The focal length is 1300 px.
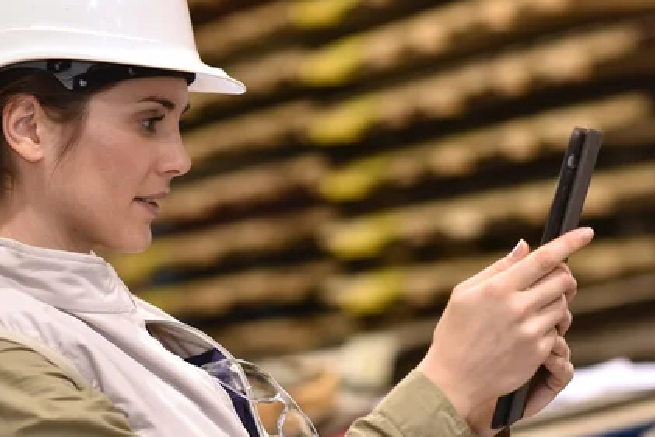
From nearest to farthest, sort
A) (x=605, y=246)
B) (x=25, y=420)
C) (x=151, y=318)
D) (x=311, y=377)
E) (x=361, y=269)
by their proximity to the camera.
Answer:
(x=25, y=420) → (x=151, y=318) → (x=311, y=377) → (x=605, y=246) → (x=361, y=269)

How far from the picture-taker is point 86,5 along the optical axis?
1.25 metres

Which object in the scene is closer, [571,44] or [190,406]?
[190,406]

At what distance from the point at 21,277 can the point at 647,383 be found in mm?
2306

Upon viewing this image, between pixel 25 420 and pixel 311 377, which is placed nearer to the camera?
pixel 25 420

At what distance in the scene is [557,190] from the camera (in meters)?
1.24

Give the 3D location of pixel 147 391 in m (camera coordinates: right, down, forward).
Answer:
(-0.17, 0.16, 1.22)

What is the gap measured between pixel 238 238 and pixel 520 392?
178 inches

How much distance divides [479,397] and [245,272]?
15.7ft

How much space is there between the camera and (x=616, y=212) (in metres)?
4.44

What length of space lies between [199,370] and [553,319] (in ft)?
1.20

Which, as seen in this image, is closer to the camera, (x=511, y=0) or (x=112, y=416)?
(x=112, y=416)

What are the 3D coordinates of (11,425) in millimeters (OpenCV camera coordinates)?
(-272, 178, 1122)

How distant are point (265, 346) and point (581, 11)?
235 cm

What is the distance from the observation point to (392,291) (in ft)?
16.3

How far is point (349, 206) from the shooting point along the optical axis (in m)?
5.32

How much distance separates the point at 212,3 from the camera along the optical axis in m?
5.70

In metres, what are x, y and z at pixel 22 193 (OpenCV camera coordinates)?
(-0.31, -0.03, 1.32)

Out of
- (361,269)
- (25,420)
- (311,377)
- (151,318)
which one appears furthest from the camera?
(361,269)

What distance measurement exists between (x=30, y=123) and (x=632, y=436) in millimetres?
2202

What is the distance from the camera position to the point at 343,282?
5.23 metres

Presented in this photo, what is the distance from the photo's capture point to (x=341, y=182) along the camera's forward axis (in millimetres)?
5151

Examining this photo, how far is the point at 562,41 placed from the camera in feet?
13.7
